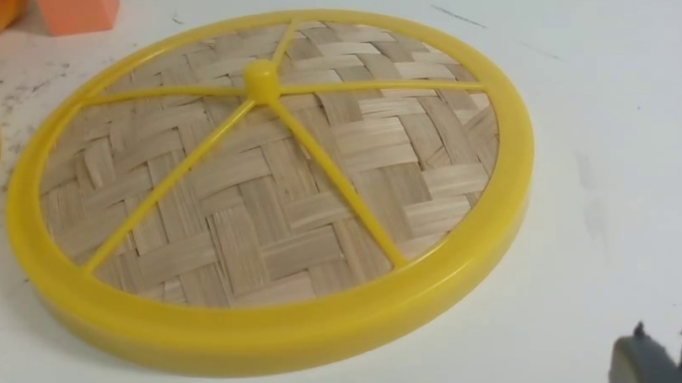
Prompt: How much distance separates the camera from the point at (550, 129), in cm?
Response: 34

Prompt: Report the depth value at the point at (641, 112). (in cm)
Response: 34

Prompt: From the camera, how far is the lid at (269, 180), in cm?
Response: 29

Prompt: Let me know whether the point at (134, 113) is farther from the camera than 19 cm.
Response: yes

